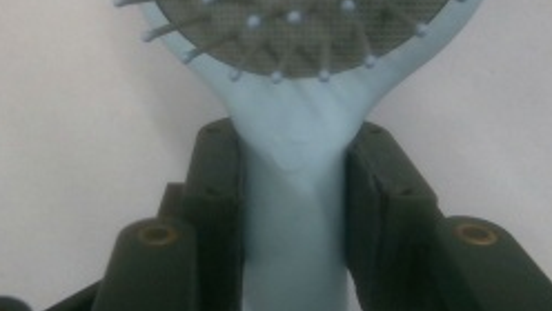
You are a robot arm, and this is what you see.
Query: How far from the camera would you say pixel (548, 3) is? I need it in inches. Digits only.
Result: 5.8
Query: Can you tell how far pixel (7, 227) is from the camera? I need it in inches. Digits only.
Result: 5.6
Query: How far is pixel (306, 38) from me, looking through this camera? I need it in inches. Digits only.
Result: 3.3
